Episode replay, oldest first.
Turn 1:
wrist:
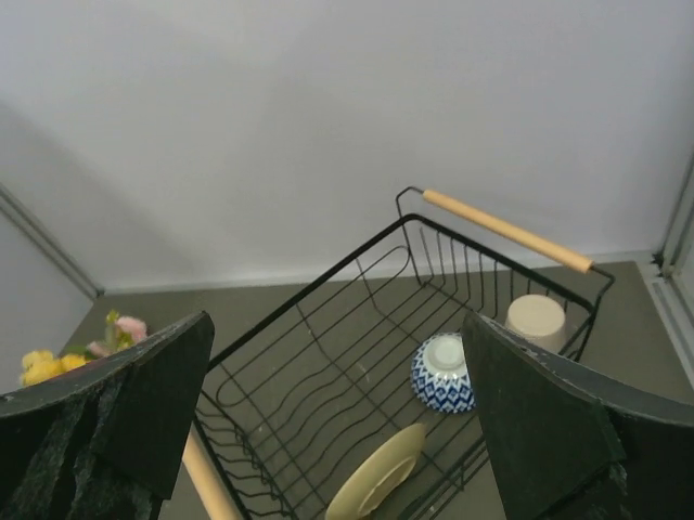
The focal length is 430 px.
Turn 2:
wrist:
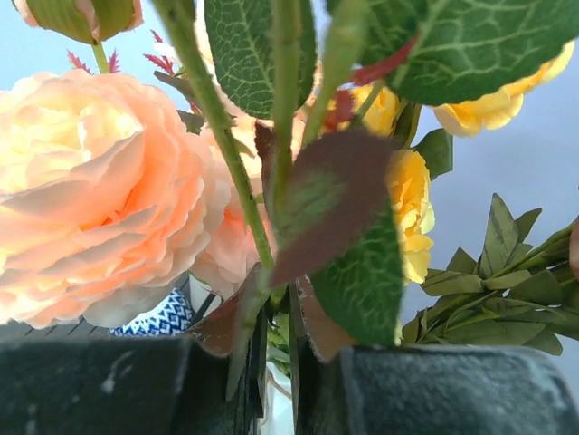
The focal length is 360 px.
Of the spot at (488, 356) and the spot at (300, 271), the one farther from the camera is the spot at (300, 271).
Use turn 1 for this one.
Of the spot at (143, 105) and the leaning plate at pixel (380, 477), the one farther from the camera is the spot at (143, 105).
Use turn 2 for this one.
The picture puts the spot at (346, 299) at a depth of 83 millimeters.
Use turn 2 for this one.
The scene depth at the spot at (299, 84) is 82 millimeters.
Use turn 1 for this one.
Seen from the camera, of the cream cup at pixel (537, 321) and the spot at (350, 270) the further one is the spot at (350, 270).
